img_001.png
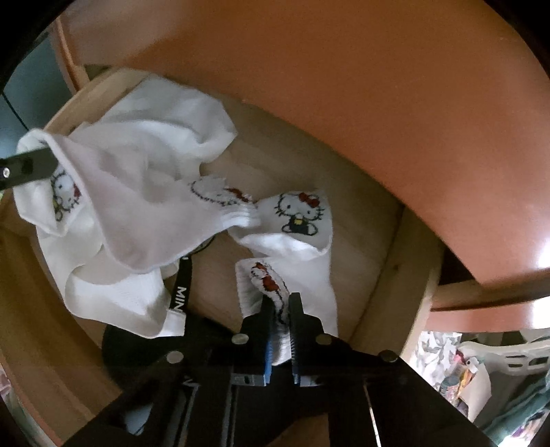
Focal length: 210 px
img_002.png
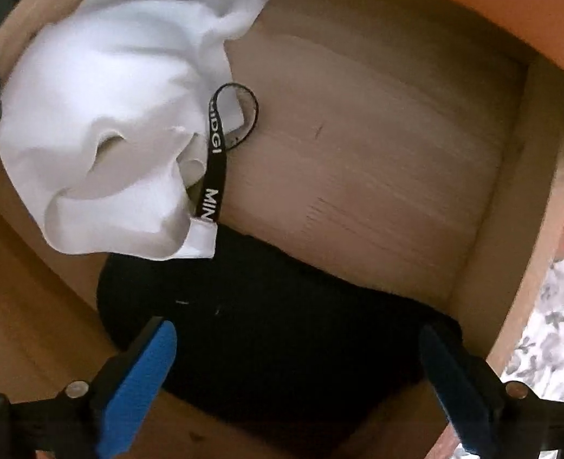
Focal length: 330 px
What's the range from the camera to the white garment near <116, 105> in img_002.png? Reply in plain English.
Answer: It's roughly 16.5 centimeters from the lens.
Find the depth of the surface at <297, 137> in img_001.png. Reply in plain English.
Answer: 15.5 centimeters.
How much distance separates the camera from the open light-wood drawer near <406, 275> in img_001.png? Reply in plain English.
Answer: 14.9 centimeters.
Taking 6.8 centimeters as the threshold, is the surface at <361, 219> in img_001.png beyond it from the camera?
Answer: Yes.
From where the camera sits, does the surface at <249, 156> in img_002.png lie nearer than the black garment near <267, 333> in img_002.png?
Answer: No.
